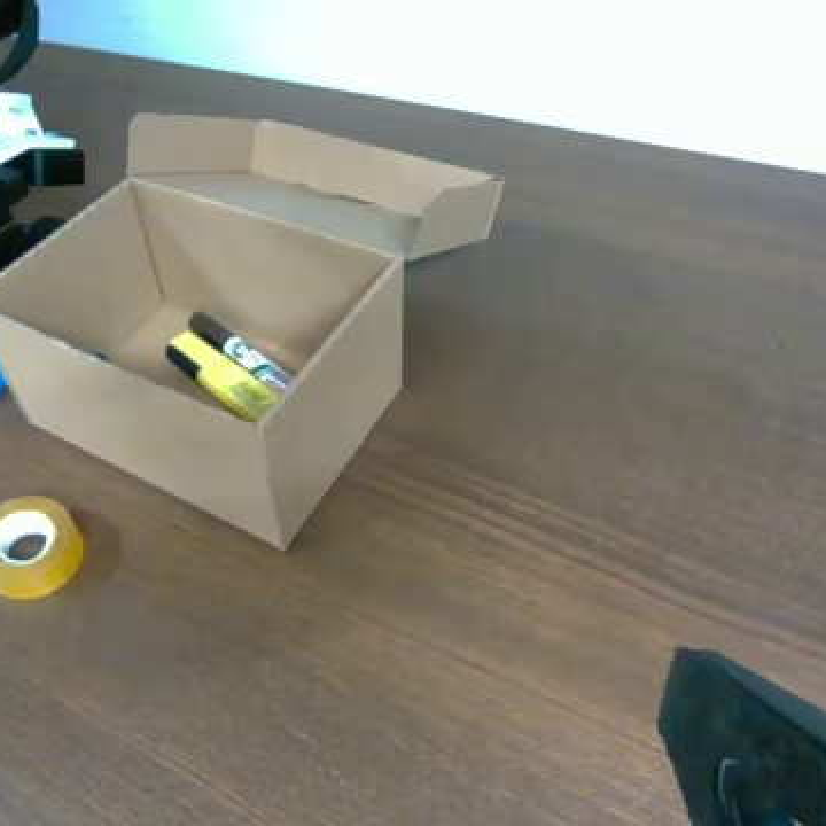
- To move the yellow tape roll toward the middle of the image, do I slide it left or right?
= right
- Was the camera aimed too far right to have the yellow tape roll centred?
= yes
